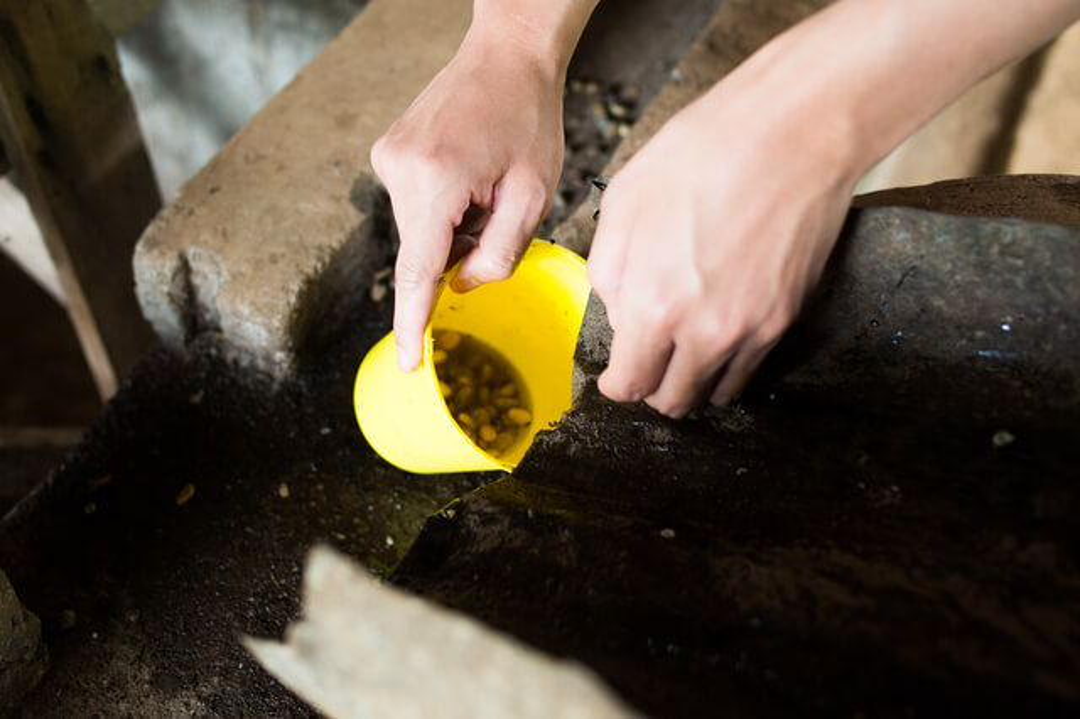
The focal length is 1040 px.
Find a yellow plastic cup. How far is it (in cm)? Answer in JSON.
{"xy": [498, 324], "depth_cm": 38.7}
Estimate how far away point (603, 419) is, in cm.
30.9
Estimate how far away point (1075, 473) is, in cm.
26.1
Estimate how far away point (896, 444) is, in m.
0.282
